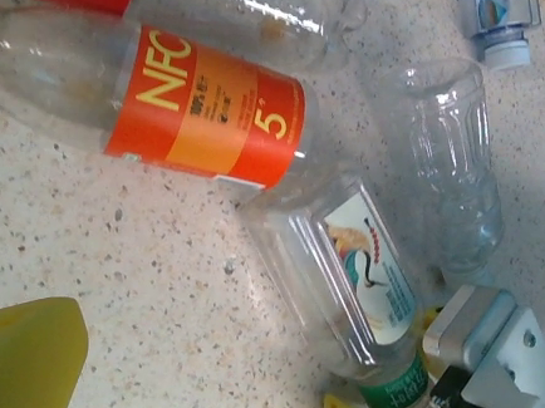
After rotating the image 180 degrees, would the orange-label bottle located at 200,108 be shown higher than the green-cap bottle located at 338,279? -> No
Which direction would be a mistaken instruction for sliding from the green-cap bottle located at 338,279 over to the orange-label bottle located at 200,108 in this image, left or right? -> Right
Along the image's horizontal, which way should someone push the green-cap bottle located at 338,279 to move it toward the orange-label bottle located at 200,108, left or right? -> Left
